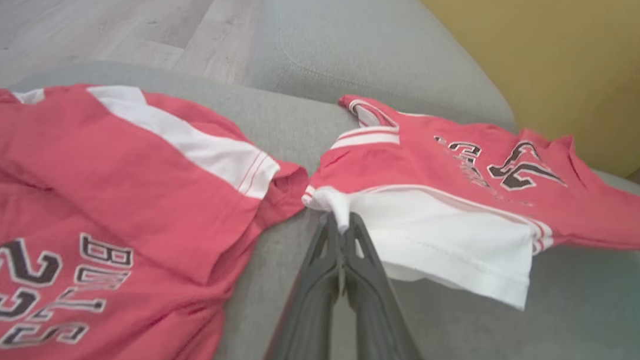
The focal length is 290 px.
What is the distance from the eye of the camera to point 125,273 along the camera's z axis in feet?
0.463

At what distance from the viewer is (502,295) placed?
12.6 centimetres

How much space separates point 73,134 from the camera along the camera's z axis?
0.160 metres

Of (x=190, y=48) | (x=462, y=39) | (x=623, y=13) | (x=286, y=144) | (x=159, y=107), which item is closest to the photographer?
(x=159, y=107)

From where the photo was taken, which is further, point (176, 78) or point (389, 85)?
point (389, 85)

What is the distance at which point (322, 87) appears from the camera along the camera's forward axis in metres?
0.490

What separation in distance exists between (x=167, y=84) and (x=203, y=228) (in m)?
0.212

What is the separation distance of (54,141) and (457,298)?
0.261m

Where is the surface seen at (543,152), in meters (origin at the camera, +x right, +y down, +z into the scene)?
(0.272, -0.035, 0.331)

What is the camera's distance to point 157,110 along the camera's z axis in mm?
192

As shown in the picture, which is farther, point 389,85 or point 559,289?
point 389,85

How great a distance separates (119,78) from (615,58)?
770 mm

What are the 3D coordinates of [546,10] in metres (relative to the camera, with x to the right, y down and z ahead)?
(0.525, -0.394, 0.635)

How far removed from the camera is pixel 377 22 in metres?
0.639

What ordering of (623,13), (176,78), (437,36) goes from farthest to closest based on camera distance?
(437,36) → (623,13) → (176,78)

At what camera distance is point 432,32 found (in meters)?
0.755

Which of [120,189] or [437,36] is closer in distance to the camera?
[120,189]

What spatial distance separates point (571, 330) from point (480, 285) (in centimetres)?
15.9

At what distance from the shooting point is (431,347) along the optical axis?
0.554ft

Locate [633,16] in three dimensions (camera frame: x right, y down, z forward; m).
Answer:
(0.559, -0.296, 0.463)

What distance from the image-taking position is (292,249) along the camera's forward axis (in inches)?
7.57

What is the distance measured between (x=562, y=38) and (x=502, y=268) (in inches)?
28.25

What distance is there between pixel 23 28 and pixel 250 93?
3.475ft
